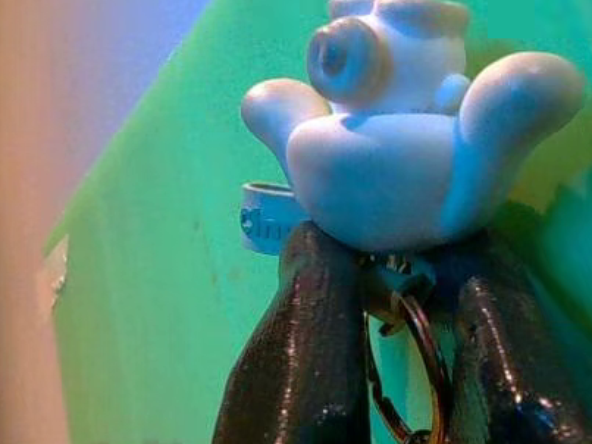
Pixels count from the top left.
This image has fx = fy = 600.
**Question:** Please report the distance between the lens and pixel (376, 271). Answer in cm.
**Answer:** 9.0 centimeters.

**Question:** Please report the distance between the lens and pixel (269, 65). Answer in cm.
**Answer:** 15.0 centimeters.

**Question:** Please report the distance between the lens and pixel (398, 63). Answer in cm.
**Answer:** 8.5 centimeters.

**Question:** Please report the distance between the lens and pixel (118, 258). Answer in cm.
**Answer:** 27.3 centimeters.

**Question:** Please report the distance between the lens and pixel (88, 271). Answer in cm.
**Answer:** 31.7 centimeters.

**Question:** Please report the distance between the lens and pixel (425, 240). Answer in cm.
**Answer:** 8.6 centimeters.

